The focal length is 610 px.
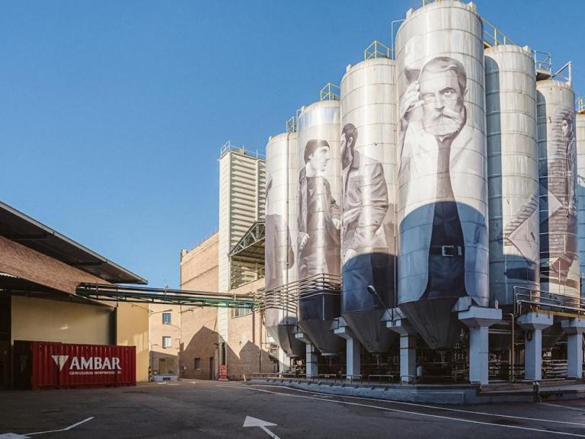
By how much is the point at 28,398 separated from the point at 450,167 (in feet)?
74.7

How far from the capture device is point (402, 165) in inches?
1241

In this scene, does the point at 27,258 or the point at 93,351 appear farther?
the point at 93,351

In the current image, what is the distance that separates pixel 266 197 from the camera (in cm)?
4933

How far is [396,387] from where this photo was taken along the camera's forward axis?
29.7 m

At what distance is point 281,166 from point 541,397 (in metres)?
27.6

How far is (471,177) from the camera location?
1172 inches

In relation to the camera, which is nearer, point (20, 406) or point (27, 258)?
point (20, 406)

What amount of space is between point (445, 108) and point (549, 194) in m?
12.0

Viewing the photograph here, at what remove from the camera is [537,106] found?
1554 inches

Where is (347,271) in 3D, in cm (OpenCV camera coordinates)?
(328, 309, 3618)

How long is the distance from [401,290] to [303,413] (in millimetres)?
12068

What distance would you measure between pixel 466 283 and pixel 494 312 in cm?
201

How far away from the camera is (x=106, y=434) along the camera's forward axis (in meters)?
15.5

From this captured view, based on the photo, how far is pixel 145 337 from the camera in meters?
54.0

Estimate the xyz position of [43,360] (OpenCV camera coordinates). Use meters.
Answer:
(-15.23, 8.63, 38.67)

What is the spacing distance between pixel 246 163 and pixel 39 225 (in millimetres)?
39419

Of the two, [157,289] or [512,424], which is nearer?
[512,424]

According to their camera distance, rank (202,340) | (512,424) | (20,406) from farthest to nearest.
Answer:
(202,340)
(20,406)
(512,424)

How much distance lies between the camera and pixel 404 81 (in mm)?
32327

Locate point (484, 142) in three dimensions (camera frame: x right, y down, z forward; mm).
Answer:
(9917, -3949, 31118)

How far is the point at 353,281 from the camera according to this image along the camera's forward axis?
35599mm

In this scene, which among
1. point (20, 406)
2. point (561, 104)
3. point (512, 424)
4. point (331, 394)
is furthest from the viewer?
point (561, 104)
